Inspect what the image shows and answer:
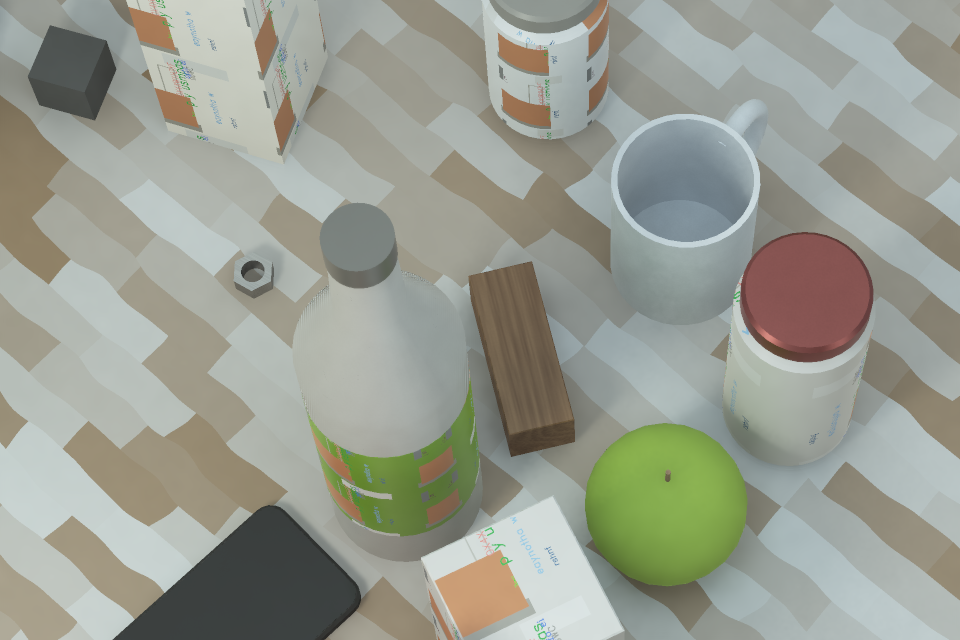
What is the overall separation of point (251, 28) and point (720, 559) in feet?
1.108

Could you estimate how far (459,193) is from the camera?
1.409m

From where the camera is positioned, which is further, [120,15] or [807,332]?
[120,15]

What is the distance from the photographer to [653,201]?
1.393m

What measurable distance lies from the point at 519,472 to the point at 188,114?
257 millimetres

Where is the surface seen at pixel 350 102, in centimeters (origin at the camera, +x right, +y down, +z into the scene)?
(-6.9, -11.6, 143.3)

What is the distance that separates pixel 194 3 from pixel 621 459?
0.297 meters

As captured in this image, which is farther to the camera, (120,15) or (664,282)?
(120,15)

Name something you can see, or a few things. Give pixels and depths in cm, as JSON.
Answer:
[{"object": "block", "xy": [522, 359], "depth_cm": 133.7}, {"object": "jar", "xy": [797, 348], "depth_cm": 120.7}]

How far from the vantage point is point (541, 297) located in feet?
4.428

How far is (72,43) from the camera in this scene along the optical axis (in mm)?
1417

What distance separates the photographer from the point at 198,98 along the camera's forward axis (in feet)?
4.523

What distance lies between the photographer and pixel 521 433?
1323 mm

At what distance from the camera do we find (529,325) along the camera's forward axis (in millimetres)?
1344

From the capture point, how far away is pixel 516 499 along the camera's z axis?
4.402 ft

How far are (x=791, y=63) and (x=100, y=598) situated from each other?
0.458m

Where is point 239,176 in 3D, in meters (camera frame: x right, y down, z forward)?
(-0.127, -0.076, 1.418)
